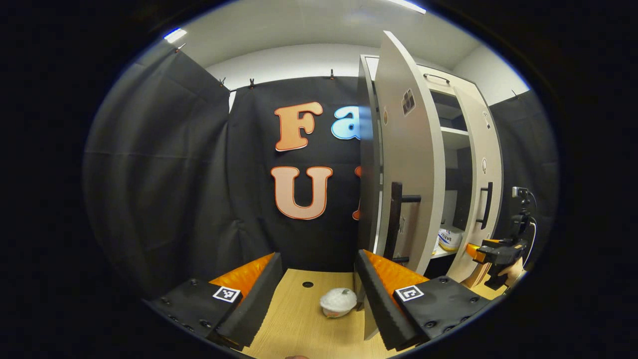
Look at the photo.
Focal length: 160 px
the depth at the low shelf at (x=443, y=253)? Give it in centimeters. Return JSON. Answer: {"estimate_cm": 29.9}
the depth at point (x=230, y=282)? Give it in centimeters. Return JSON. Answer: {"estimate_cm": 7.4}
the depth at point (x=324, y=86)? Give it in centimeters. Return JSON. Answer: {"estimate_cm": 78.8}
